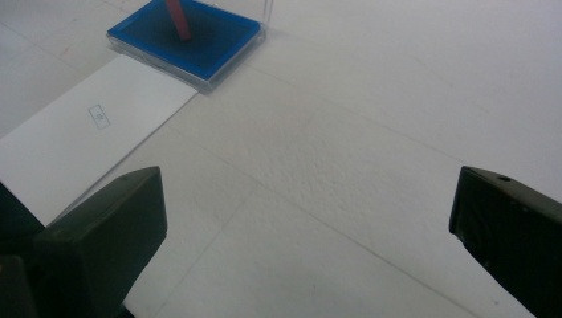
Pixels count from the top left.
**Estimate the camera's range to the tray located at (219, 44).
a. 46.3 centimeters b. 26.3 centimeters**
b

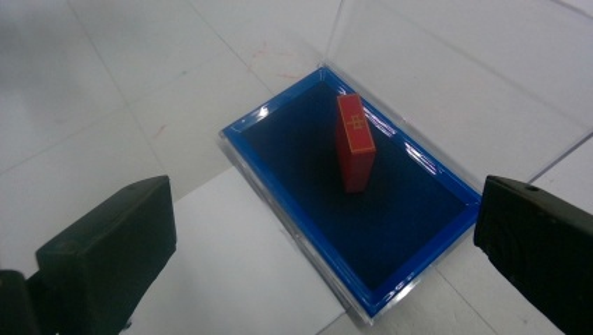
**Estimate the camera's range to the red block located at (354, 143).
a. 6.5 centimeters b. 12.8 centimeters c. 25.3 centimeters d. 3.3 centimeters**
b

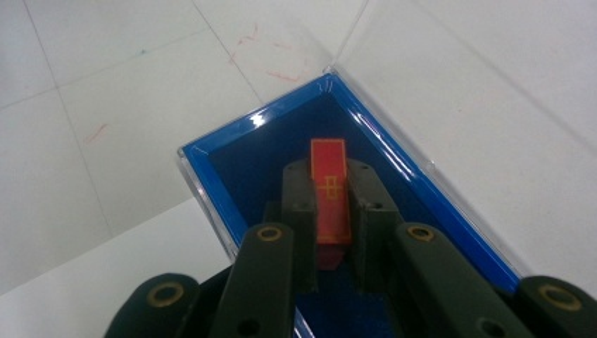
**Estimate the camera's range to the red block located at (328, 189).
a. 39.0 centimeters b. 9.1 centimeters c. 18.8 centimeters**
b

